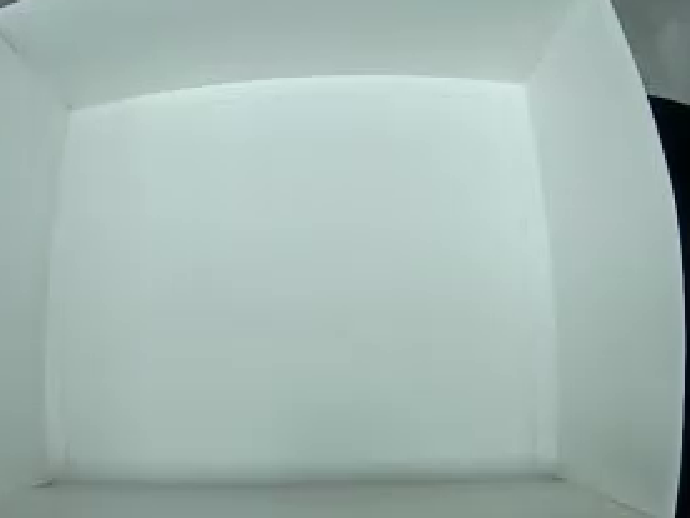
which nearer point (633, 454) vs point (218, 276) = point (633, 454)
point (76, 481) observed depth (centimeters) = 31.8
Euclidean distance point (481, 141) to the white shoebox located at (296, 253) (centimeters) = 15.9
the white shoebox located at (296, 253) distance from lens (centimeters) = 35.7
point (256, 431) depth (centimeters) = 32.8
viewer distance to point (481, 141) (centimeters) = 37.9
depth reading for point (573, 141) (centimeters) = 31.7
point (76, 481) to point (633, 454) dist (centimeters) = 36.0
